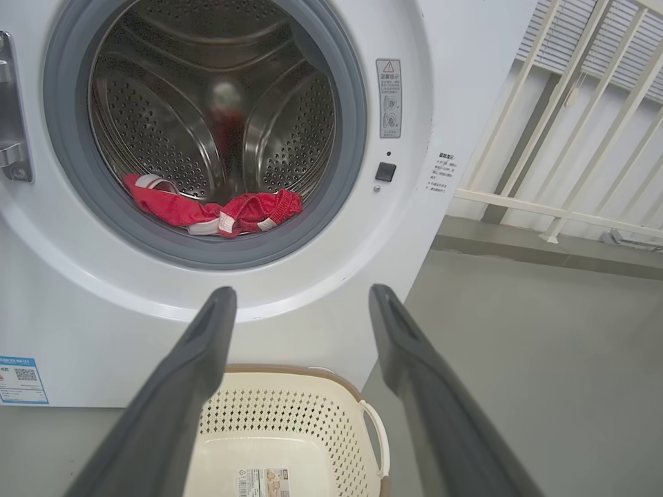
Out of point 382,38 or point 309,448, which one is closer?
point 382,38

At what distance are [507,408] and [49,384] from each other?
36.81 inches

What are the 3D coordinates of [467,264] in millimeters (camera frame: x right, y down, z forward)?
(589, 72, 1503)

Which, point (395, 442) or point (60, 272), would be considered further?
point (395, 442)

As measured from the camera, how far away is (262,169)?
74.9 cm

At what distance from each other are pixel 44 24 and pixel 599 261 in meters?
2.24

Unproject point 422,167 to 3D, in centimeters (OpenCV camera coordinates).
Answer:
(11.2, -9.9, 43.0)

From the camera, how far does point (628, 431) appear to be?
2.751ft

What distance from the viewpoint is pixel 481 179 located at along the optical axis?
5.243 feet

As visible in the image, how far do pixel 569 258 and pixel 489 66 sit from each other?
1.71 m

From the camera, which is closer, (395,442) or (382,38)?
(382,38)

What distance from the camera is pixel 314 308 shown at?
50.1cm

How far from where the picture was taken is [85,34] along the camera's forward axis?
0.30 metres

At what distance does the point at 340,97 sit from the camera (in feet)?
1.26

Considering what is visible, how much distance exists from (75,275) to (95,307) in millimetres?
50

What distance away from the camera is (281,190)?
1.657 feet

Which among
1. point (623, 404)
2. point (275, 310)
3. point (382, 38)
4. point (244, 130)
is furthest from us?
point (623, 404)

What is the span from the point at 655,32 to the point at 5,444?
7.651ft

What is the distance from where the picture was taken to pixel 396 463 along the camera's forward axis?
1.988ft

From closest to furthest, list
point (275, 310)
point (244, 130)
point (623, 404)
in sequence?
point (275, 310) < point (244, 130) < point (623, 404)

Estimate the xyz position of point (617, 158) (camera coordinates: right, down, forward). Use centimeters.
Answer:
(136.6, -43.1, 169.8)

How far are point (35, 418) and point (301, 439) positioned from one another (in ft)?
1.48

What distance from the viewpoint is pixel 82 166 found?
1.155 ft
